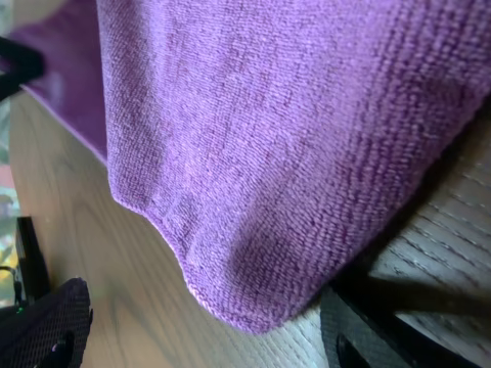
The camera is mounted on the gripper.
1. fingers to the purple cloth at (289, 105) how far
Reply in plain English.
About 2.5 inches.
